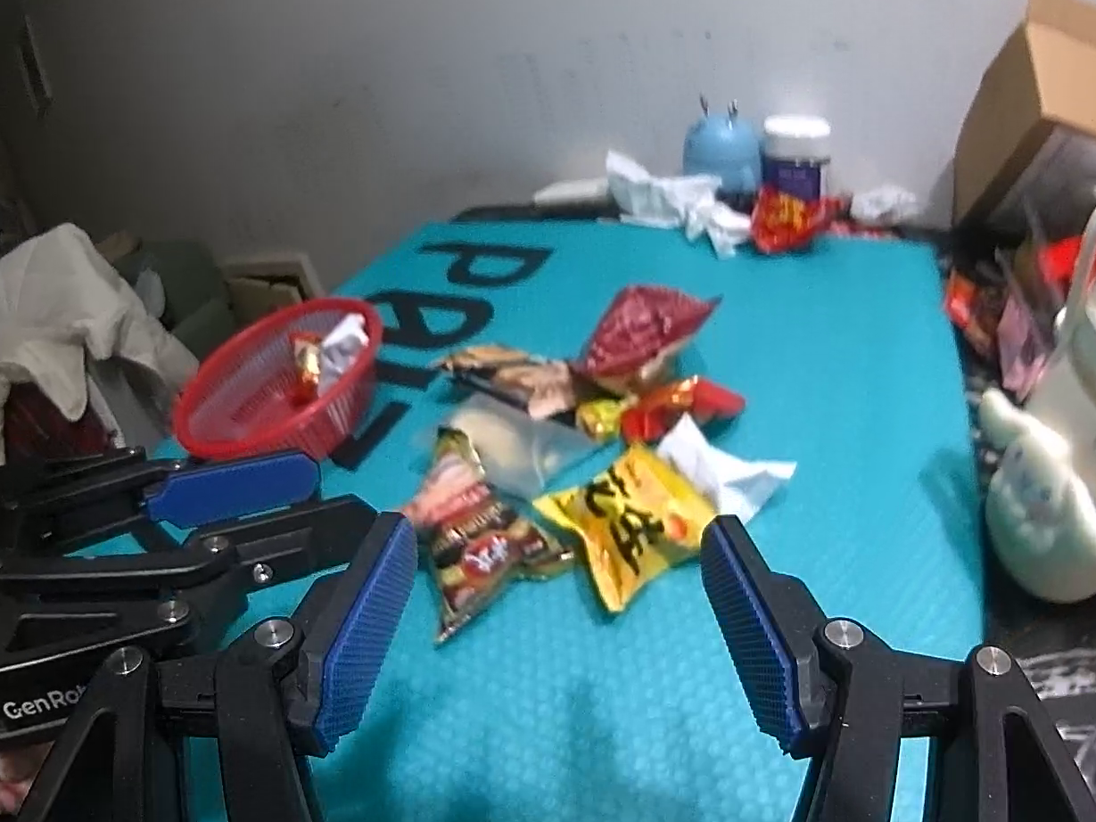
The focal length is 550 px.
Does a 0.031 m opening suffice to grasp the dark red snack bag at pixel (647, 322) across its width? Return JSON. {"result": false}
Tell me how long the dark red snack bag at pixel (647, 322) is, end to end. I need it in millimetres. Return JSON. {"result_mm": 70}
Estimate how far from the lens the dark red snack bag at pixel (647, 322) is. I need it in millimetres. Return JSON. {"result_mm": 322}
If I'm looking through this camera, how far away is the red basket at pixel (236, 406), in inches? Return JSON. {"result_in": 16.6}
